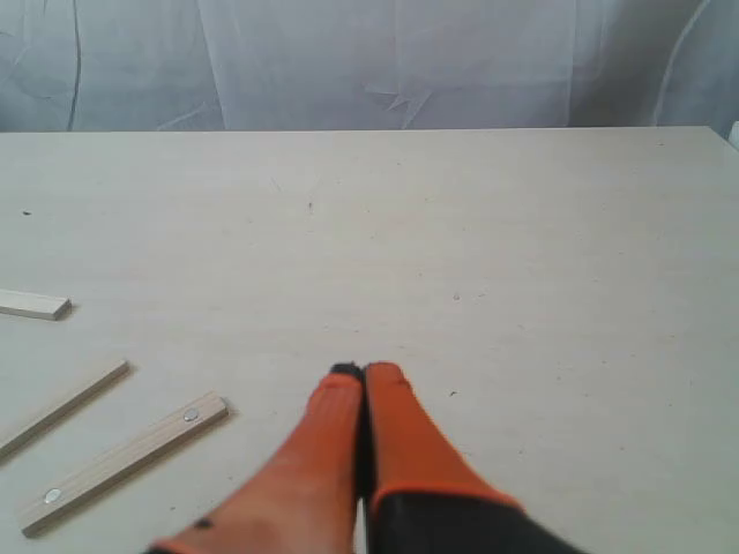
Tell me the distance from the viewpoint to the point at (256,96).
approximately 81 centimeters
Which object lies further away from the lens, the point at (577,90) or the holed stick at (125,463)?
the point at (577,90)
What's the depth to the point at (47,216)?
approximately 53 centimeters
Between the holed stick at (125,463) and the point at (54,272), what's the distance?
approximately 22 centimeters
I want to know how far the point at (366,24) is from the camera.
approximately 74 centimeters
